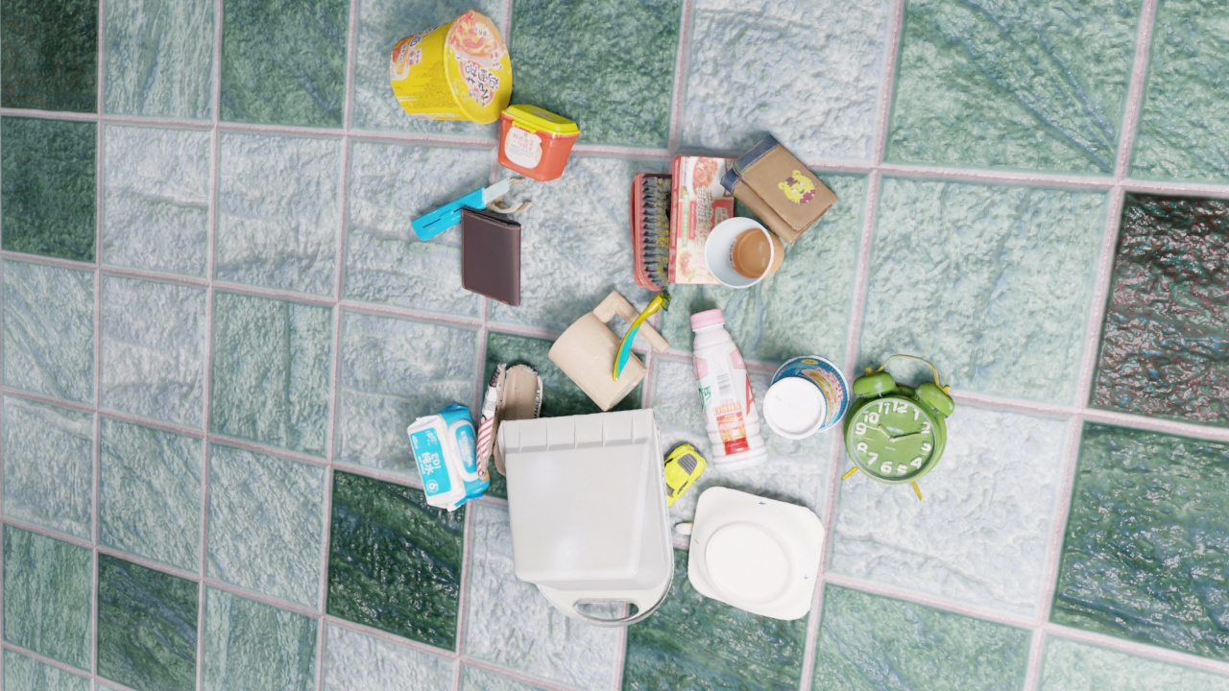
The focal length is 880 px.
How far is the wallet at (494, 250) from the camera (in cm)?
118.9
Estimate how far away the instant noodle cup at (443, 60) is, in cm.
114.9
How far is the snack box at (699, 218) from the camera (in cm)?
107.2
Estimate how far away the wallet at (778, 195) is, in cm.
103.7
